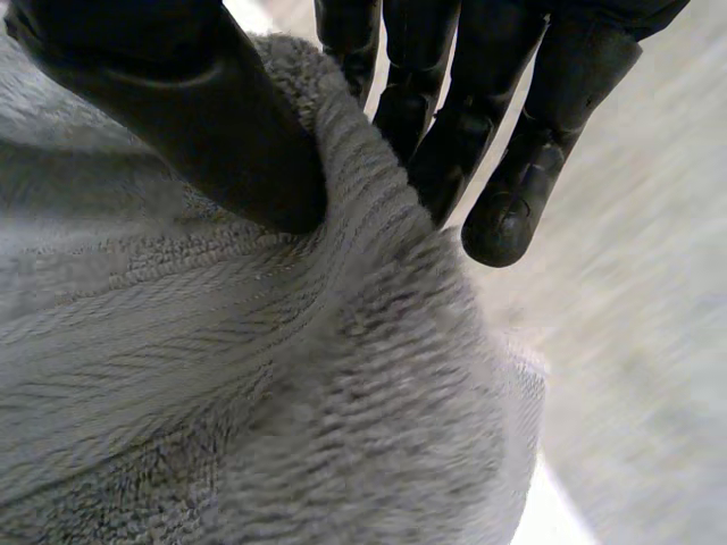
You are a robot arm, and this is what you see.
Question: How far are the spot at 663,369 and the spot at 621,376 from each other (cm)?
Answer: 4.2

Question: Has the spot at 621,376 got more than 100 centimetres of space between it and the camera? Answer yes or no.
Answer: no

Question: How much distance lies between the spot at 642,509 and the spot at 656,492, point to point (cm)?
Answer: 2.6

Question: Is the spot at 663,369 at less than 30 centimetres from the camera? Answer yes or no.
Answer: no

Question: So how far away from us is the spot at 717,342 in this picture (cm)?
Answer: 45.6

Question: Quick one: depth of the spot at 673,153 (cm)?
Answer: 47.9

